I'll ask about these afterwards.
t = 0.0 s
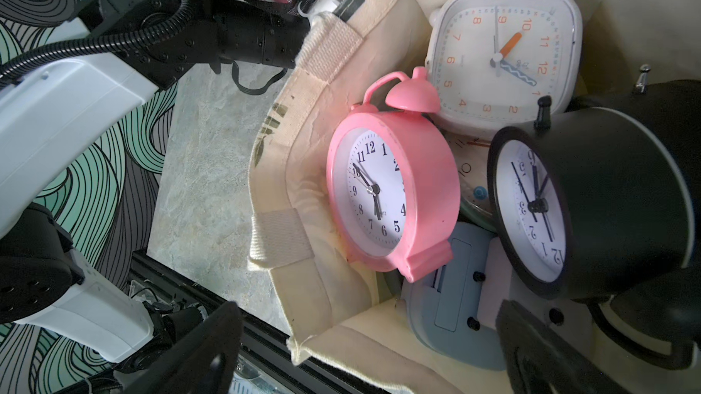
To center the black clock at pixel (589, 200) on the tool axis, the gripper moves 90 millimeters to the right and 30 millimeters up.
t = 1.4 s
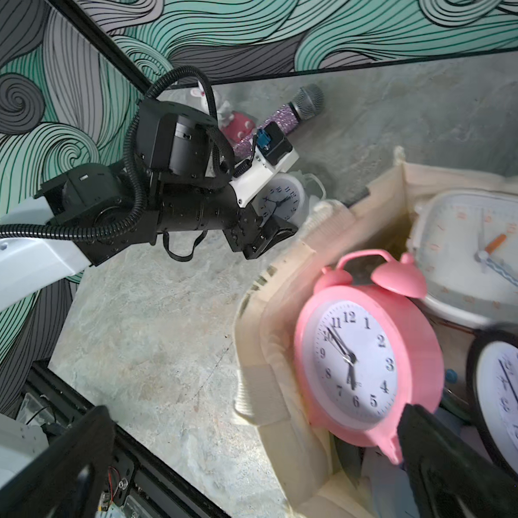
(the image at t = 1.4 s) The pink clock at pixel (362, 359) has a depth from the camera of 210 millimeters.
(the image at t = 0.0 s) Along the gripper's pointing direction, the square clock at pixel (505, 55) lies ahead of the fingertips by 122 millimeters.
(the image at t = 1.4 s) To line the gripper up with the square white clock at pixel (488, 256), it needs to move 163 millimeters to the right.
